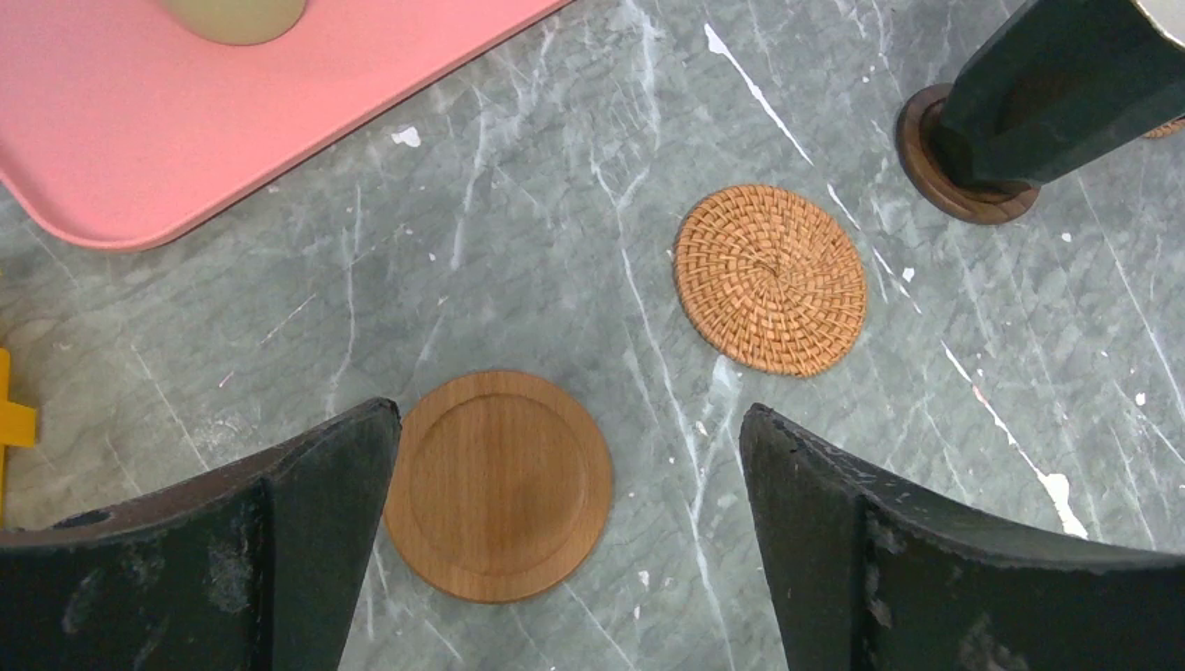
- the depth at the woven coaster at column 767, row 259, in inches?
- 11.5in
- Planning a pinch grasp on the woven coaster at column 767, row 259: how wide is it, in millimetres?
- 98mm
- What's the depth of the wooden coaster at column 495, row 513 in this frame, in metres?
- 0.235m
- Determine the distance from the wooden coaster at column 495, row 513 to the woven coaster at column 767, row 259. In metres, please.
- 0.173m
